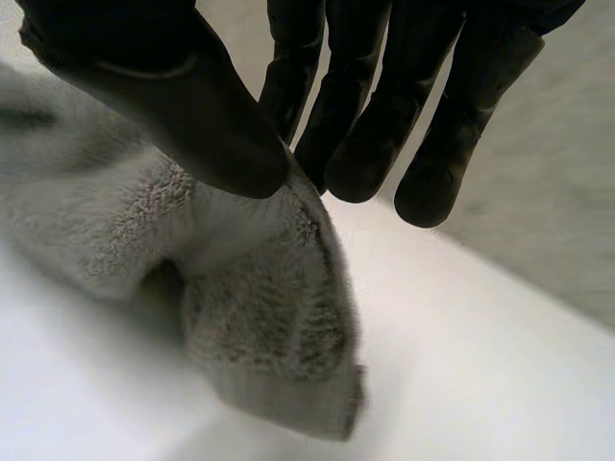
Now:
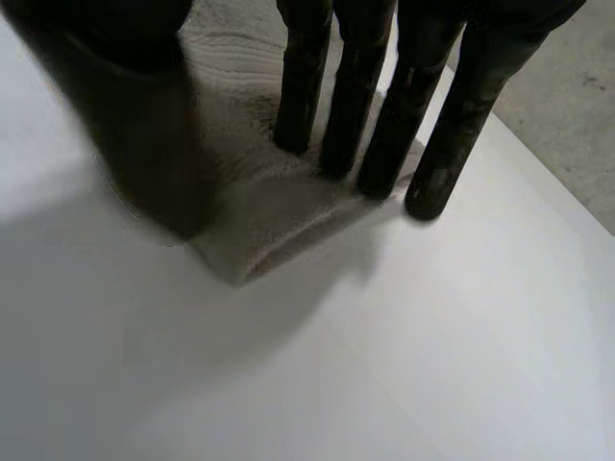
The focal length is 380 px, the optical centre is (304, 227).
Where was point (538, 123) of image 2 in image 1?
[588, 294]
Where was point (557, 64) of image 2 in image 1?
[584, 245]
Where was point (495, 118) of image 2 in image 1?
[545, 297]
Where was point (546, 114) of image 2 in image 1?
[592, 286]
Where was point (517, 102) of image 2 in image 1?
[559, 278]
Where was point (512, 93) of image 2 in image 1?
[552, 272]
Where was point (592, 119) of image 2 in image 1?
out of view
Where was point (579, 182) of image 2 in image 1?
out of view
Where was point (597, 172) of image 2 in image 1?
out of view
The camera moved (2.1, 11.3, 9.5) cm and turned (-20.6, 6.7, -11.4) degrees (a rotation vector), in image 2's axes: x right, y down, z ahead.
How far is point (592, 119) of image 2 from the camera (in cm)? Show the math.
Match in image 1: out of view, so can't triangulate
Depth by eye ≈ 50.9 cm
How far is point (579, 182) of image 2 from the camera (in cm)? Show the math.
Match in image 1: out of view, so can't triangulate
Depth by eye ≈ 54.5 cm
